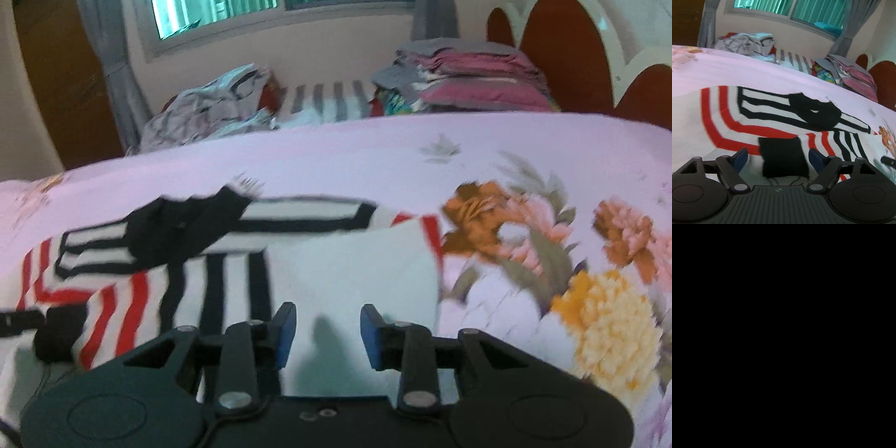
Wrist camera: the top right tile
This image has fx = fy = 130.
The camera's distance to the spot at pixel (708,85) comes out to 0.266 m.
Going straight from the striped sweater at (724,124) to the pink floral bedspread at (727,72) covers 0.187 m.
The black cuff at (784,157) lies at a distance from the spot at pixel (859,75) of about 1.040 m.
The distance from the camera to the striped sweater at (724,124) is 0.200 m.
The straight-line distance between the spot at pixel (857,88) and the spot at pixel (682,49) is 1.122 m.
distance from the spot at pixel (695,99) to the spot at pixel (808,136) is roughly 0.232 m
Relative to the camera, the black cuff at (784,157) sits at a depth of 0.191 m.
